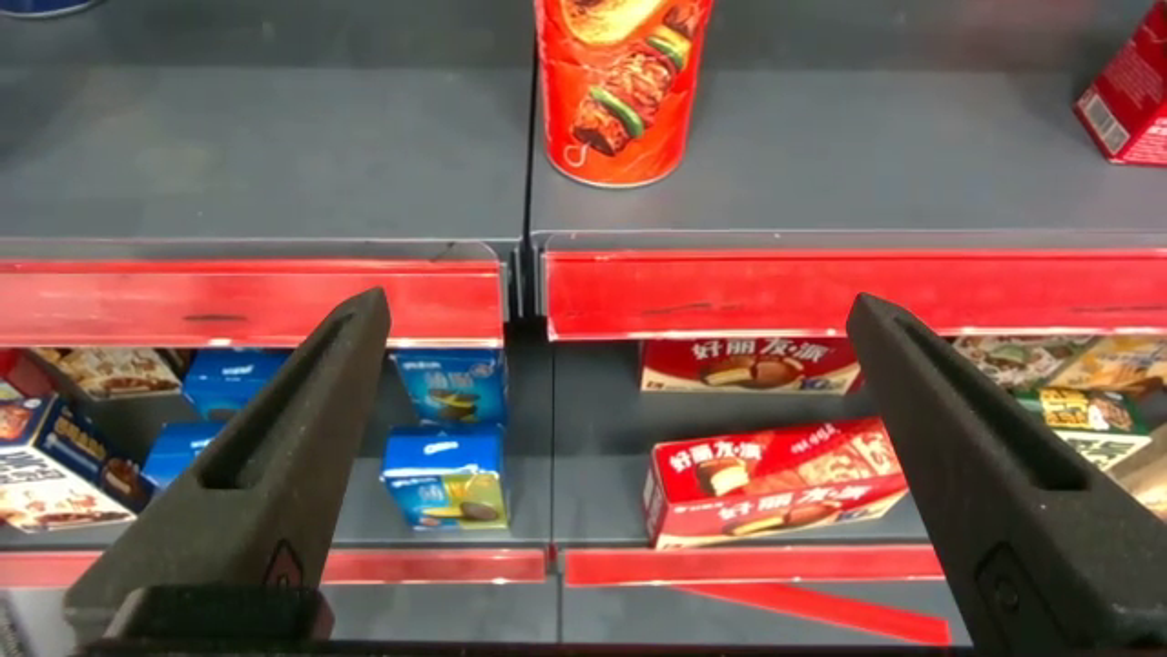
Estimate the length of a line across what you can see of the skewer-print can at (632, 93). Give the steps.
Real span ≈ 6.2 cm
Opposite edges: (542, 93), (695, 93)
Span in pixels = 695 − 542 = 153 px
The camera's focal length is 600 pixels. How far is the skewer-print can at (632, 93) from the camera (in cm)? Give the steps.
Depth = focal length × real span ÷ span in pixels = 600 × 6.2 ÷ 153 = 24.3 cm
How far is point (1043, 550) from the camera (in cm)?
7.1
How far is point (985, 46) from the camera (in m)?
0.326
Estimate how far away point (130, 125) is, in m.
0.295
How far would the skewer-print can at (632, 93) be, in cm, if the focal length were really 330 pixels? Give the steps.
Depth = focal length × real span ÷ span in pixels = 330 × 6.2 ÷ 153 = 13.4 cm
